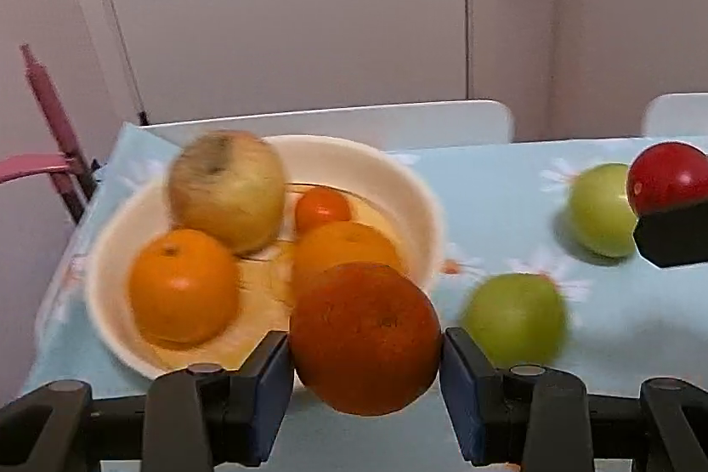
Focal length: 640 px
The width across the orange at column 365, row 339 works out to 0.034 metres.
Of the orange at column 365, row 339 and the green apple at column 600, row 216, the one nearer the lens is the orange.
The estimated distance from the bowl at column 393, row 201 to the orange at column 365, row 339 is 0.250 metres.
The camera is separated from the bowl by 0.383 metres.
